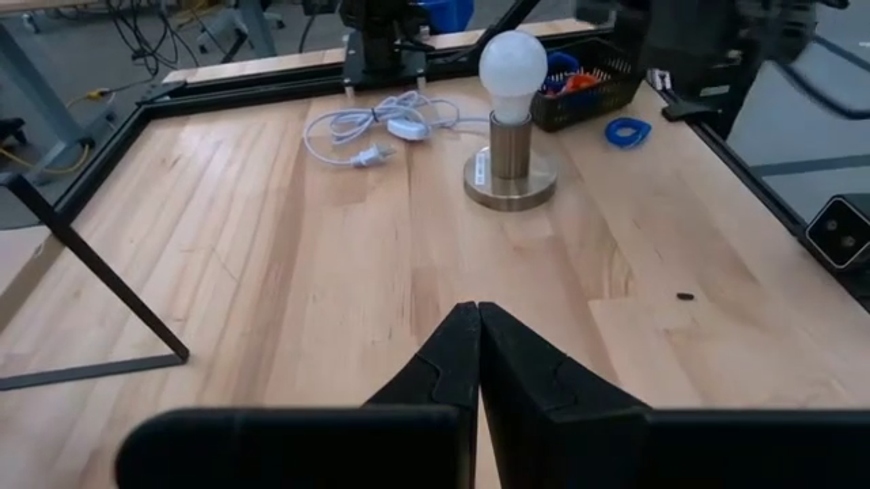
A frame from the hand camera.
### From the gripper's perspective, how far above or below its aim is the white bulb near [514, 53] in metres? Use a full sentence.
Measured in the wrist cam image, the white bulb near [514, 53]'s vertical distance from the end effector's aim line is 0.084 m up.

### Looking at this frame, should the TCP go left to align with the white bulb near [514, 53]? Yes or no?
no

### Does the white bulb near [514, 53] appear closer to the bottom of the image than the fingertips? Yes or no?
No.

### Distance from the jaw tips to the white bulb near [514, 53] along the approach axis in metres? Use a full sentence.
The gripper's remaining advance to be level with the white bulb near [514, 53] is 0.308 m.

